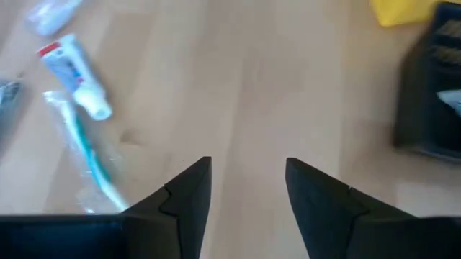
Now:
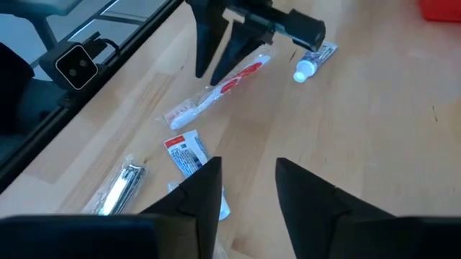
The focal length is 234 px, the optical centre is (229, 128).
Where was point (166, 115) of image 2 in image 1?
[31, 18]
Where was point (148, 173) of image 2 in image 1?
[25, 88]
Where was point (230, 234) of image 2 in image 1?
[117, 131]
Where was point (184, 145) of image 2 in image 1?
[60, 51]
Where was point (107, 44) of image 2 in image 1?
out of view
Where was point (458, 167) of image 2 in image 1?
[332, 39]
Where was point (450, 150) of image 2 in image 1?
[330, 22]
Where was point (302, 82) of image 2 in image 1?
out of view
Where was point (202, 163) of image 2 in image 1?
[78, 68]
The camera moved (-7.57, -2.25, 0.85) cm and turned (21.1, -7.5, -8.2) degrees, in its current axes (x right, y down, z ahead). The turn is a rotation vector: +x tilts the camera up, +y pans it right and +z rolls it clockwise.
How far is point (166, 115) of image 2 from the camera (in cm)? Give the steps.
Match in image 1: (31, 18)
Lens distortion: small
Without the rotation = (31, 18) rotated by (-21.1, 7.5, 8.2) degrees = (104, 96)
Parallax in x = 104 - 166 = -62 px
Pixels from centre = 104 - 229 = -125 px
Depth = (focal length * move right - pixels from centre * move ahead) / parallax = (234 * (-7.57) - (-125) * 0.85) / (-62) = (-1771.38 - (-106.25)) / (-62) = -1665.13 / (-62) = 26.9 cm
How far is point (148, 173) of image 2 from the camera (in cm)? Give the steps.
Match in image 1: (25, 88)
Lens distortion: small
Without the rotation = (25, 88) rotated by (-21.1, 7.5, 8.2) degrees = (77, 151)
Parallax in x = 77 - 148 = -71 px
Pixels from centre = 77 - 229 = -152 px
Depth = (focal length * move right - pixels from centre * move ahead) / parallax = (234 * (-7.57) - (-152) * 0.85) / (-71) = (-1771.38 - (-129.2)) / (-71) = -1642.18 / (-71) = 23.1 cm
